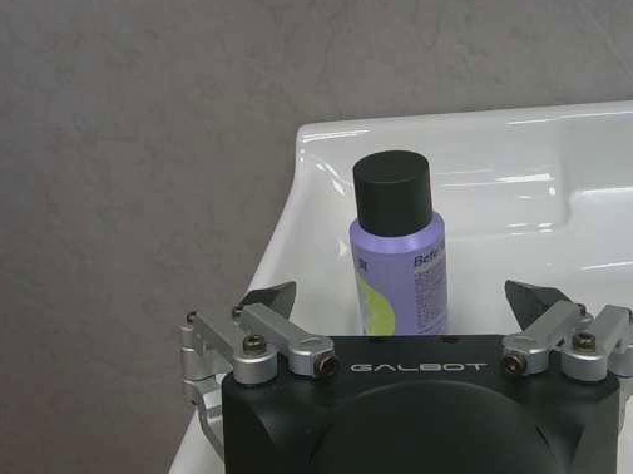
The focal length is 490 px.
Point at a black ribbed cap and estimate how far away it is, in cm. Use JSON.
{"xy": [392, 178], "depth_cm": 20.4}
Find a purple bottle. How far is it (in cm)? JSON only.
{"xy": [395, 232], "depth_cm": 20.9}
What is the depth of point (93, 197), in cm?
48.1
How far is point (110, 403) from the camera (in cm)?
63.6
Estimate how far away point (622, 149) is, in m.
0.395
